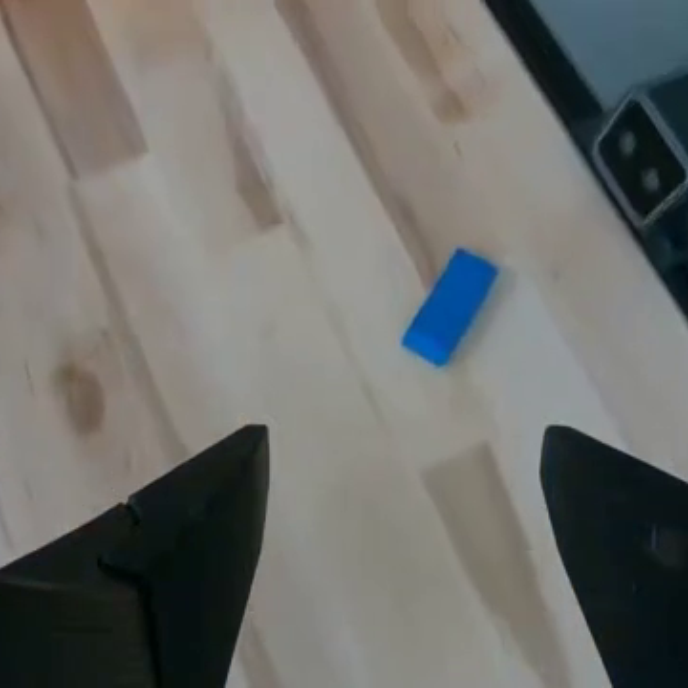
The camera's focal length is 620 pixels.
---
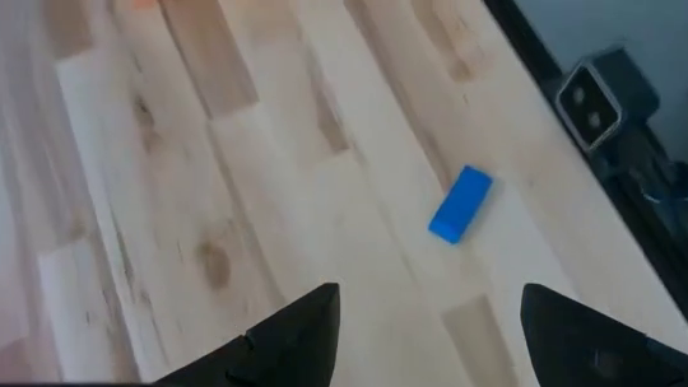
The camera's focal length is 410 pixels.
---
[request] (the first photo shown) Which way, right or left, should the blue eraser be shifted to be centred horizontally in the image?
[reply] left
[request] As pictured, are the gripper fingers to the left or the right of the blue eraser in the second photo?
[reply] left
